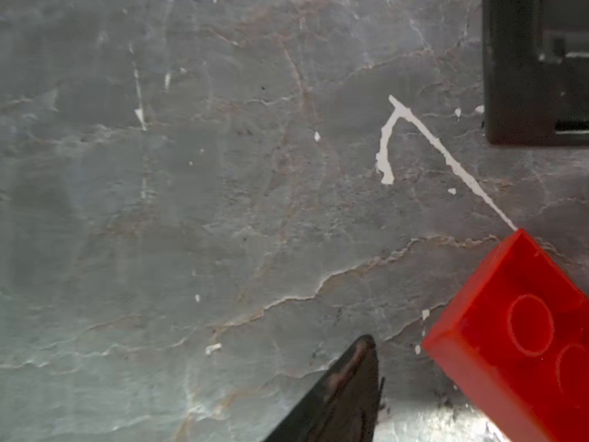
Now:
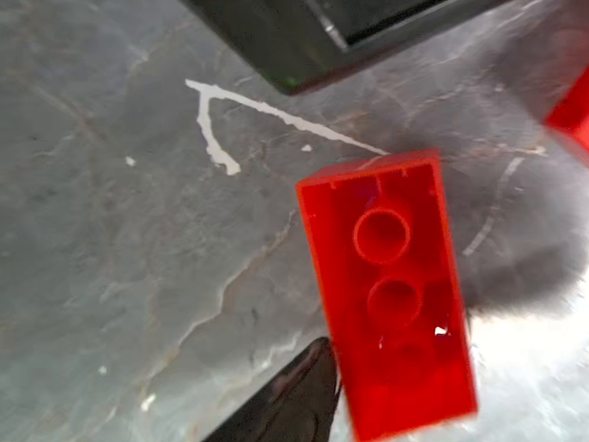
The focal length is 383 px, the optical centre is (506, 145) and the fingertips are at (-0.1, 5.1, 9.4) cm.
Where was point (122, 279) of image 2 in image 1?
[257, 227]
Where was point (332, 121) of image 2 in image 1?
[483, 178]
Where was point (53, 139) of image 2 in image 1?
[274, 94]
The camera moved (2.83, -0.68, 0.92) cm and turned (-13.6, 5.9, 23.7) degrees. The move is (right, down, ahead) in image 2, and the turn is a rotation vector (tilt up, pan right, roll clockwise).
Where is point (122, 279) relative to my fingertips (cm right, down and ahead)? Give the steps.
Match in image 1: (257, 227)
Lens distortion: small
With the camera's turn undone = (257, 227) rotated by (13.6, -5.9, -23.7) degrees = (251, 242)
Shift in x = 251 - 122 = 129 px
Pixels from centre = 251 - 506 = -255 px
Depth = (focal length * move right - pixels from centre * move ahead) / shift = (383 * 2.83 - (-255) * 0.92) / 129 = (1083.89 - (-234.6)) / 129 = 1318.49 / 129 = 10.2 cm
Right of the camera ≈ -10.3 cm
Down from the camera ≈ 3.4 cm
From the fingertips = (right, down, depth) - fingertips = (-10.3, 3.4, 10.2) - (-0.1, 5.1, 9.4) = (-10.2, -1.7, 0.8) cm
Between the fingers? no
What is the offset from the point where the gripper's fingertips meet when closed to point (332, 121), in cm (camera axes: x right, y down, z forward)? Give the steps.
Match in image 1: (483, 178)
Lens distortion: small
With the camera's turn undone = (483, 178) rotated by (13.6, -5.9, -23.7) degrees = (440, 104)
Shift in x = 440 - 332 = 108 px
Pixels from centre = 440 - 506 = -66 px
Depth = (focal length * move right - pixels from centre * move ahead) / shift = (383 * 2.83 - (-66) * 0.92) / 108 = (1083.89 - (-60.72)) / 108 = 1144.61 / 108 = 10.6 cm
Right of the camera = (x - centre x) * depth / focal length = (332 - 506) * 10.6 / 383 = -4.8 cm
Down from the camera = (y - centre y) * depth / focal length = (121 - 145) * 10.6 / 383 = -0.7 cm
From the fingertips = (right, down, depth) - fingertips = (-4.8, -0.7, 10.6) - (-0.1, 5.1, 9.4) = (-4.7, -5.8, 1.2) cm
Between the fingers? no
